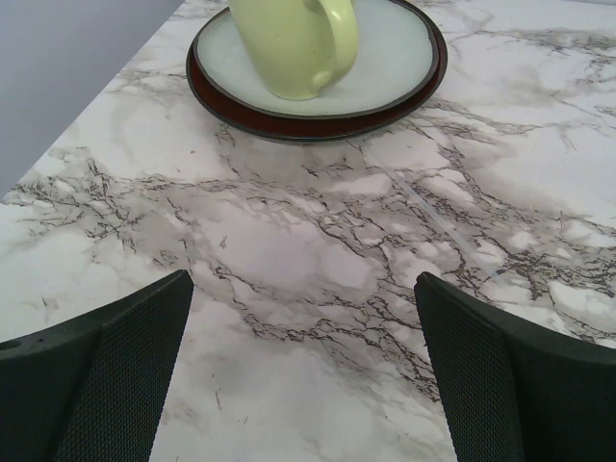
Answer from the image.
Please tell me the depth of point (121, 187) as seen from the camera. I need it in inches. Roughly 10.4 in
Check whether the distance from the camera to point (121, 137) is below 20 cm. No
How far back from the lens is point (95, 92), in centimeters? Roughly 34.1 cm
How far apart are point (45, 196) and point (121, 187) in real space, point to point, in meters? Roughly 0.054 m
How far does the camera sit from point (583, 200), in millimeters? Roughly 241 mm
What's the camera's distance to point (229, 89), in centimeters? Roughly 27.6 cm
